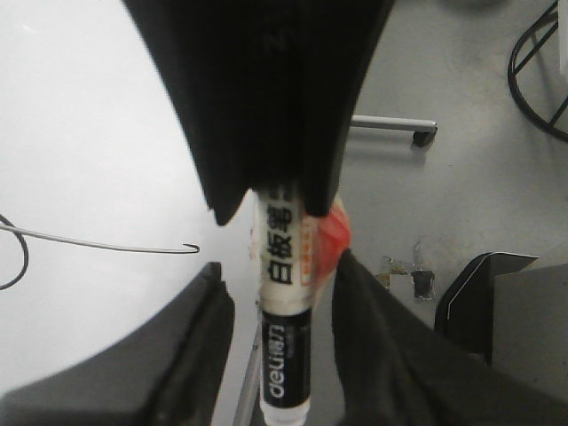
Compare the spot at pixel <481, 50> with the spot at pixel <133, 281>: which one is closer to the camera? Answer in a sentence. That would be the spot at pixel <133, 281>.
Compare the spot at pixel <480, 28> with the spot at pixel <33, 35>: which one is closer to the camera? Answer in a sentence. That would be the spot at pixel <33, 35>.
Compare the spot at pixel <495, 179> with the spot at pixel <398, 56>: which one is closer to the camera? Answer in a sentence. That would be the spot at pixel <495, 179>.
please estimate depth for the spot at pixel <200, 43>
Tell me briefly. Approximately 8 centimetres.
